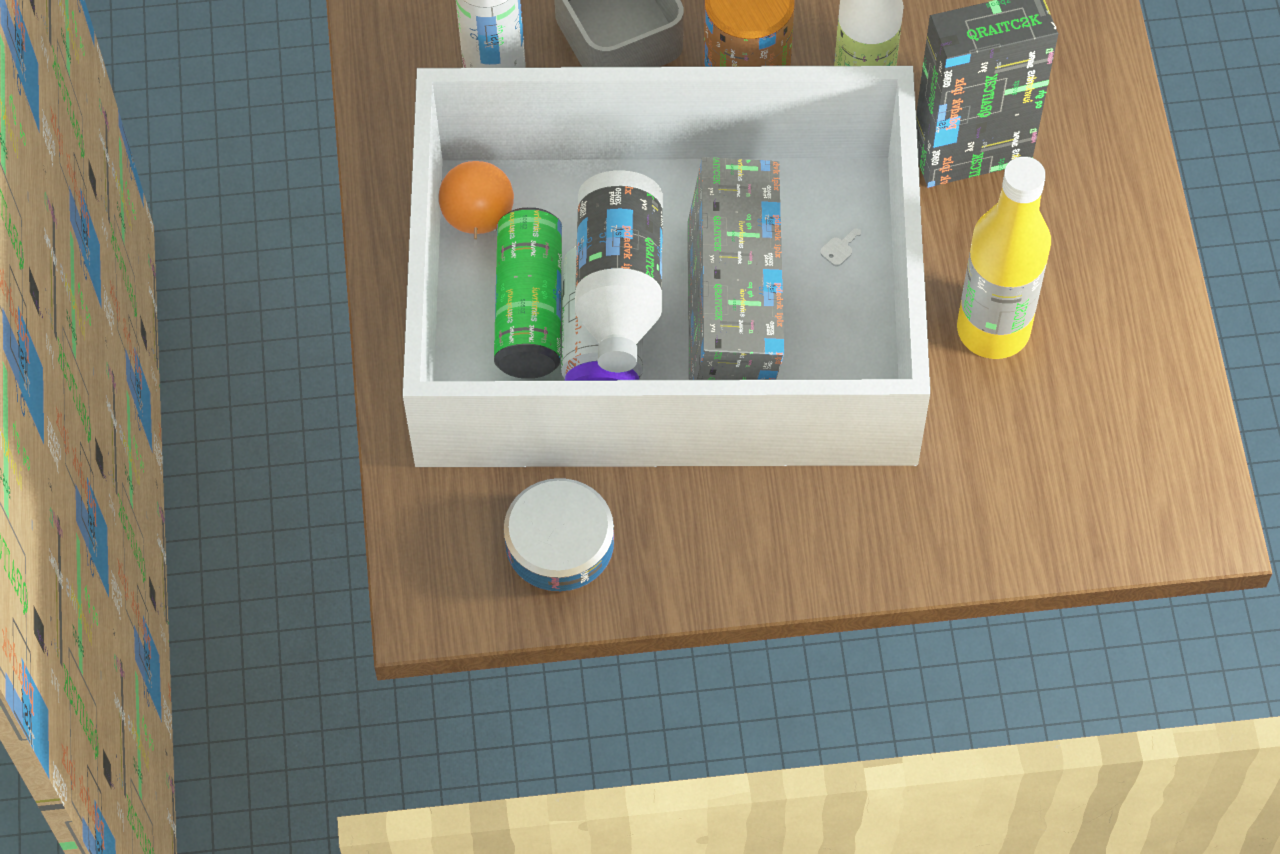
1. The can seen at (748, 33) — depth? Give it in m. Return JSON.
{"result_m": 2.34}
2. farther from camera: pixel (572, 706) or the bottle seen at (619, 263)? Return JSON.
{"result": "pixel (572, 706)"}
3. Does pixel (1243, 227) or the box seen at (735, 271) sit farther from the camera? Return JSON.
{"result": "pixel (1243, 227)"}
